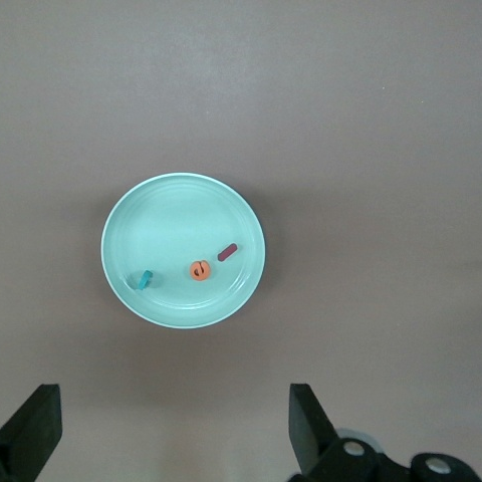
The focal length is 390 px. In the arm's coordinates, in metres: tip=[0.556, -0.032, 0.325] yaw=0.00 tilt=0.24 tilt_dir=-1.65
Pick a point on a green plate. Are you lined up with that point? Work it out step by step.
Green plate: pixel (176, 220)
Going straight down, the gripper lands at: (196, 210)
Error right in the image ≈ -0.025 m
Error up in the image ≈ -0.012 m
Image right, in the arm's axes = (cos(yaw), sin(yaw)) = (cos(0.00), sin(0.00)) = (1.000, 0.000)
Image up, in the arm's axes = (-sin(yaw), cos(yaw)) = (0.000, 1.000)
Move = error right × image right + error up × image up = -0.025 × (1.000, 0.000) + (-0.012) × (0.000, 1.000) = (-0.025, -0.012) m
Target = tip + move = (0.556, -0.032) + (-0.025, -0.012) = (0.531, -0.044) m
Distance to move = √((-0.025)² + (-0.012)²) = 0.028 m
Lined up (within 0.02 m)? 0.028 ≥ 0.02, so no
